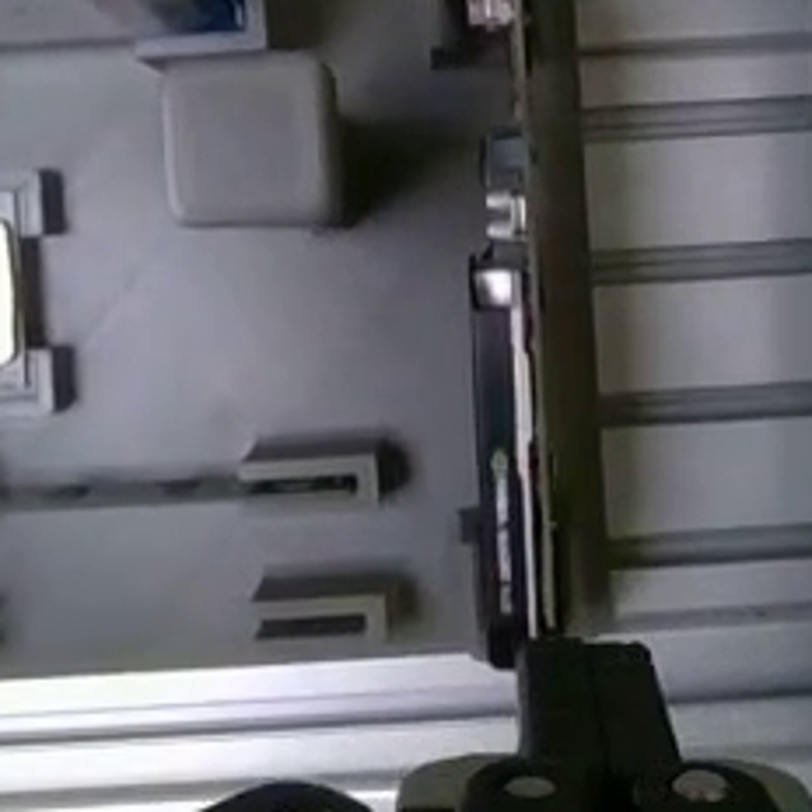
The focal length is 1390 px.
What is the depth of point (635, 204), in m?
0.38
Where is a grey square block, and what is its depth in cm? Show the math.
Location: (250, 124)
Opposite edges: (166, 140), (337, 140)
Apparent size = 337 - 166 = 171 px
True size ≈ 2.9 cm
Depth = focal length × true size / apparent size = 1390 × 2.9 / 171 = 23.6 cm
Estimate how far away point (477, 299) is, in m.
0.30
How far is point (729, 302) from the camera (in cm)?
38.1
